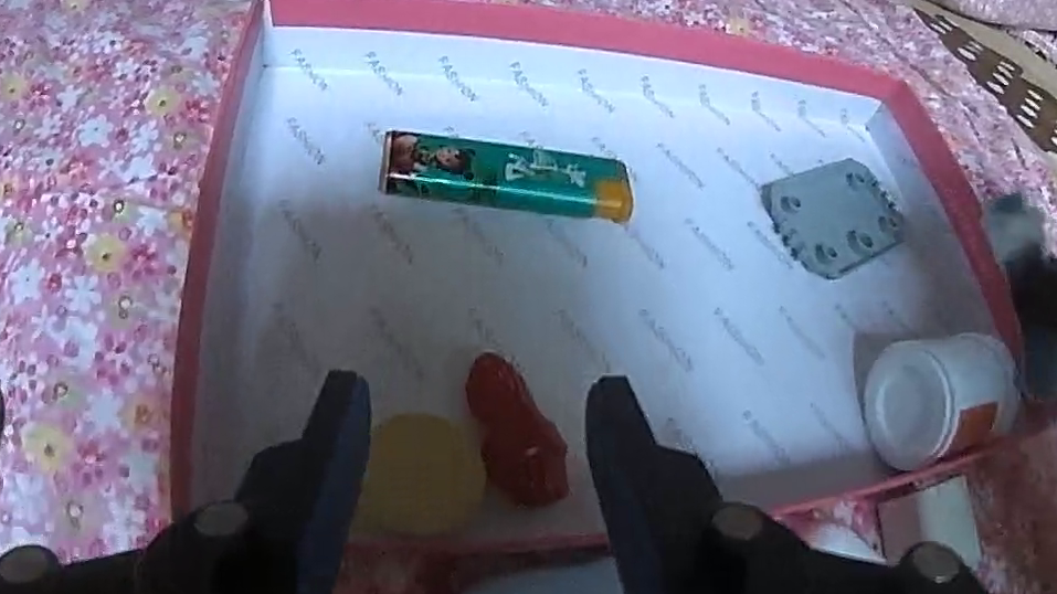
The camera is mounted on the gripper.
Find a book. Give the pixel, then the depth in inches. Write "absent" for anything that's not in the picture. absent
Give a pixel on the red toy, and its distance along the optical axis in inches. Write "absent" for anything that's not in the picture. (516, 442), 6.3 inches
